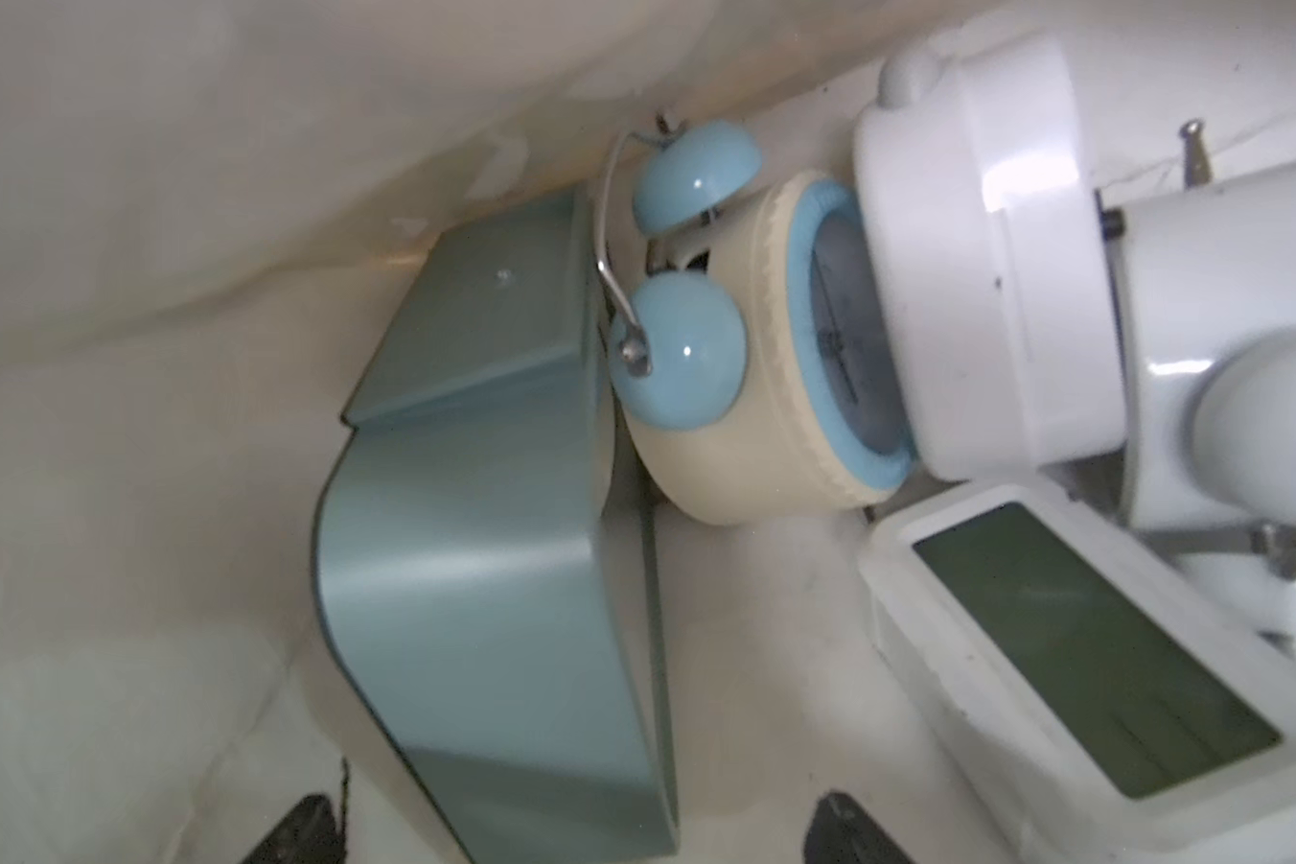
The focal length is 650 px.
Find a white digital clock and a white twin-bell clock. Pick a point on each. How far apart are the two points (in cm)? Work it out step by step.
White digital clock: at (1090, 688), depth ≈ 12.1 cm
White twin-bell clock: at (1220, 320), depth ≈ 12.6 cm
Gap across the image ≈ 7.2 cm
Depth gap = 12.6 − 12.1 = 0.5 cm
Straight-line distance = √(gap across the image² + depth gap²) = √(7.2² + 0.5²) = 7.2 cm
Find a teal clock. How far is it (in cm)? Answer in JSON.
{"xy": [492, 599], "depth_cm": 9.2}
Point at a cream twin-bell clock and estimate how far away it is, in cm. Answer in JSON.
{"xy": [752, 420], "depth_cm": 15.1}
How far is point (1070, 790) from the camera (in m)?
0.11
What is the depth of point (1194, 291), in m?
0.13
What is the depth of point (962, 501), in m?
0.15
